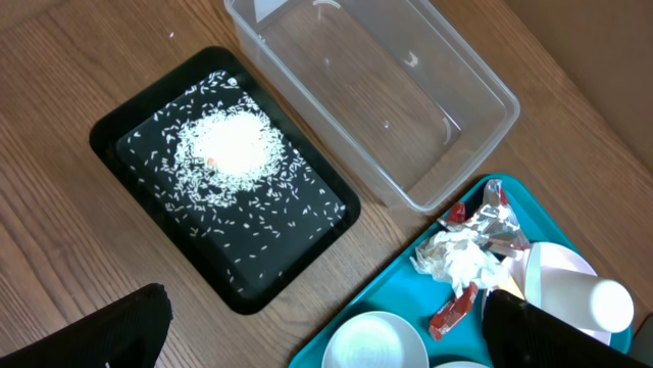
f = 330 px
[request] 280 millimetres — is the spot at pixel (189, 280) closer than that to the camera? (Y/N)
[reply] N.
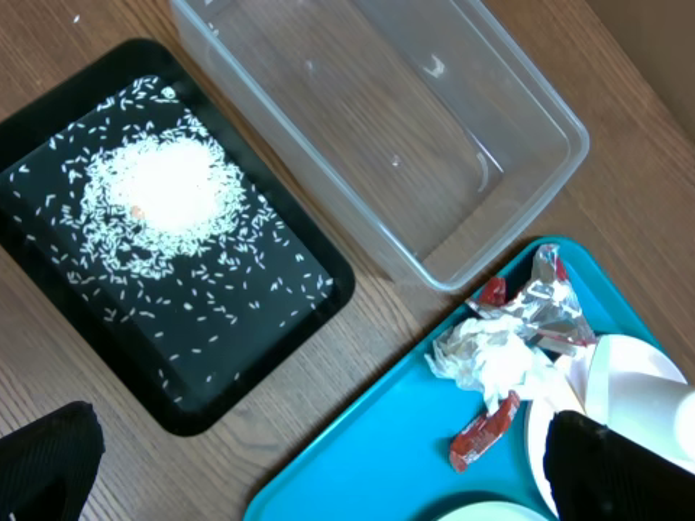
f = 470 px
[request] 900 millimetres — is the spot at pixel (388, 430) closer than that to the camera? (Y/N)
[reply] Y.
